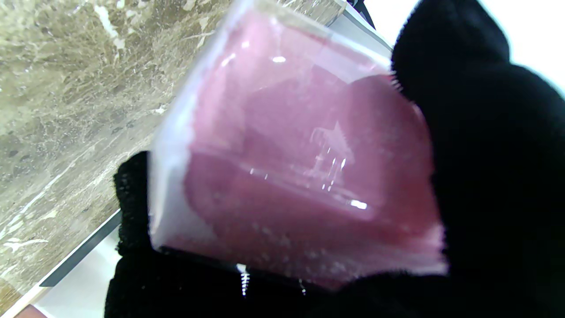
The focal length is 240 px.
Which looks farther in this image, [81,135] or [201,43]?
[201,43]

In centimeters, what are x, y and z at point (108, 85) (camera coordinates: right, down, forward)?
(-13.8, -6.0, 19.9)

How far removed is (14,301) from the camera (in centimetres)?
33.6

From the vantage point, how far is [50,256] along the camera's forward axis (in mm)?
332

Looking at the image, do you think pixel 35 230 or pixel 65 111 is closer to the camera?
pixel 65 111

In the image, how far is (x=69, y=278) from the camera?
431mm

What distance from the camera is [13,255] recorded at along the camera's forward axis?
0.255 meters

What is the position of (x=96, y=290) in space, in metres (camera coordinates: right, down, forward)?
(-0.327, 0.244, 0.438)

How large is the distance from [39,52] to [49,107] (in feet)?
0.149

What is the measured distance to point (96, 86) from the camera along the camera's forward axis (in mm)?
189

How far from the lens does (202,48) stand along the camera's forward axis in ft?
0.898

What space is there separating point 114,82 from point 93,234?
1.089 feet

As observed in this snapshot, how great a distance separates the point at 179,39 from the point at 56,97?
0.373 ft

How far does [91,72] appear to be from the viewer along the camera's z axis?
17.6cm

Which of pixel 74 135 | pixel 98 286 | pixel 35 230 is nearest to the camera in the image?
pixel 74 135

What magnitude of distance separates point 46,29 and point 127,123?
139 millimetres

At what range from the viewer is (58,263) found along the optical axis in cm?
37.0
